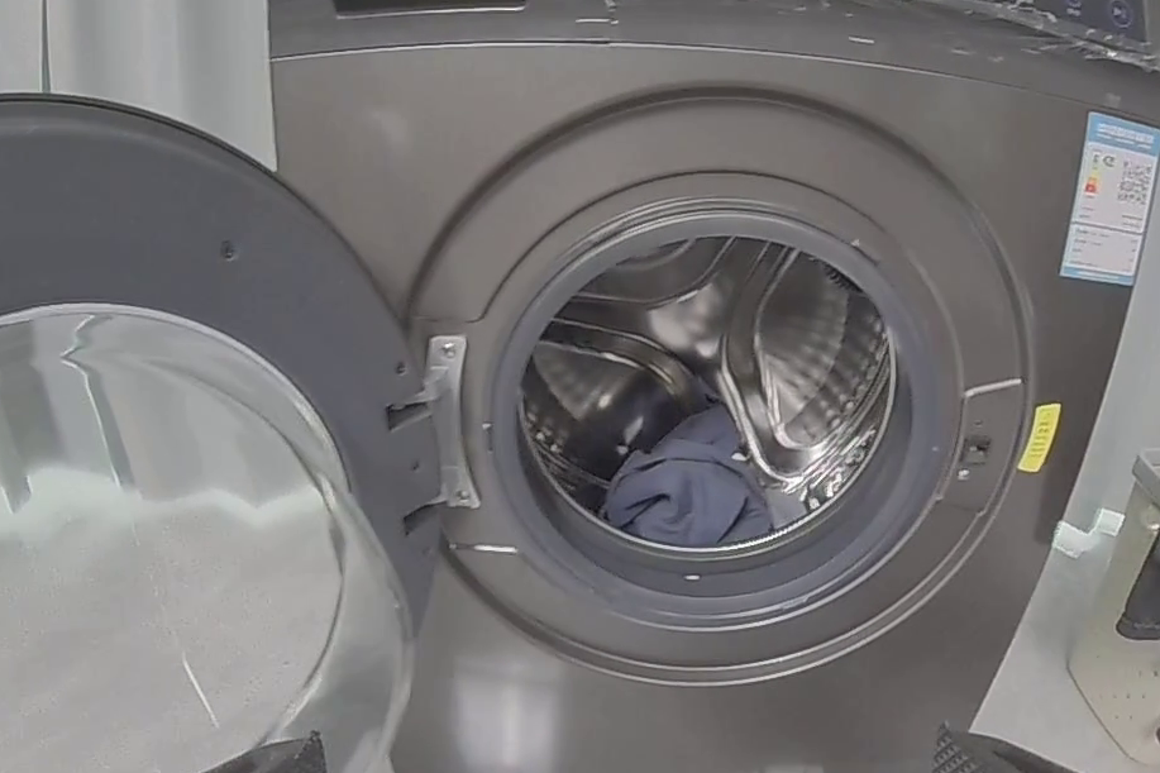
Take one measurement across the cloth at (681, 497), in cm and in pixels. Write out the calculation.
Physical size: about 10.4 cm
Endpoints: (658, 441), (701, 546)
Size in the image = sqrt((701 - 658)^2 + (546 - 441)^2) = 113 px
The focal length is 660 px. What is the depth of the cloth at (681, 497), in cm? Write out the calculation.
Depth = focal length * physical size / size in the image = 660 * 10.4 / 113 = 60.7 cm
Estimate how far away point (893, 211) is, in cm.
37.9
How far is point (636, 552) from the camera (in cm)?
56.2
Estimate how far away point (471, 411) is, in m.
0.45
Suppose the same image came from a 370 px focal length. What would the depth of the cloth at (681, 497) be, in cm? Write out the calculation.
Depth = focal length * physical size / size in the image = 370 * 10.4 / 113 = 34.1 cm
